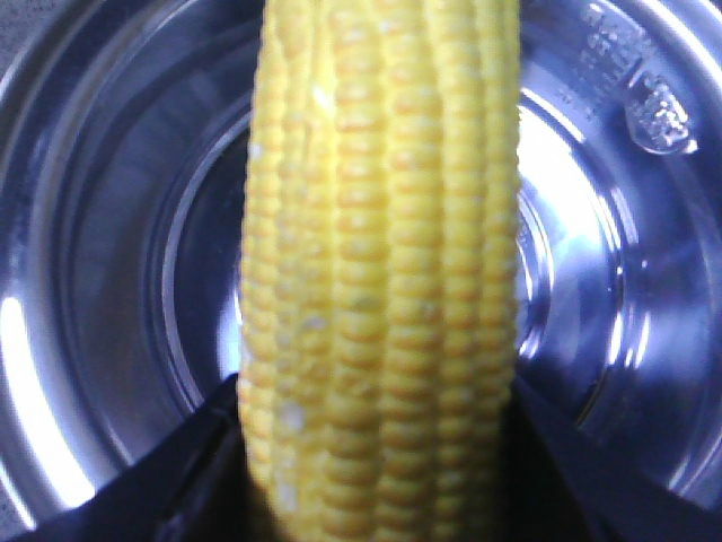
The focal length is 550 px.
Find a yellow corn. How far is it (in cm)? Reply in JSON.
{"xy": [379, 223], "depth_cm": 7.8}
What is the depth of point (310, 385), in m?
0.080
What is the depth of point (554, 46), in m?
0.205
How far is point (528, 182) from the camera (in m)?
0.239
